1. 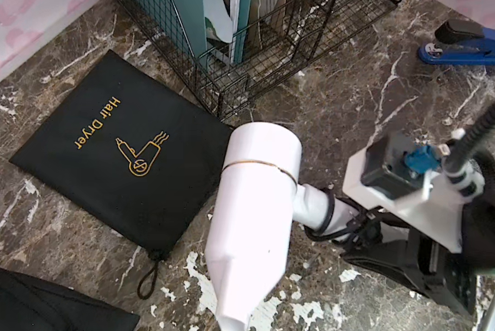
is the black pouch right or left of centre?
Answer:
Left.
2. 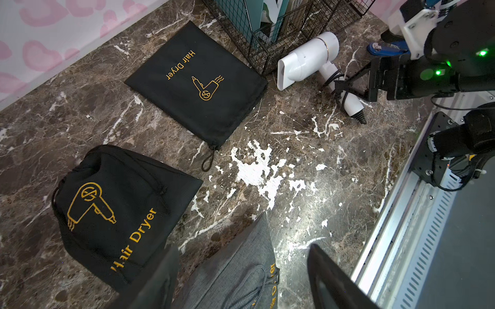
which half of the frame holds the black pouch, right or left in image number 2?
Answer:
Left.
